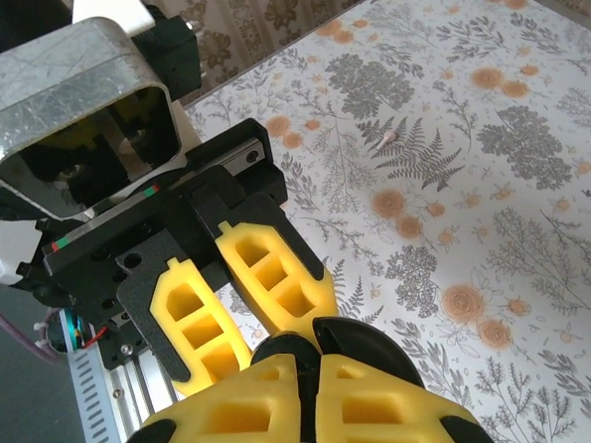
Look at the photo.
> What depth does the camera see the spot at pixel 119,103 at?
98 mm
> Depth to the spot at pixel 374,333, please.
96 mm
> Depth to the spot at pixel 534,323, please.
383 mm
> Between the spot at pixel 140,268 and the spot at pixel 365,164, what's closest to the camera?
the spot at pixel 140,268
> Give the depth of the spot at pixel 569,232 relative to the camera.
415 mm
> So how far away from us is the spot at pixel 314,11 in this picture?
732 mm
> how far away is the spot at pixel 365,164 from the spot at pixel 569,232
249 mm
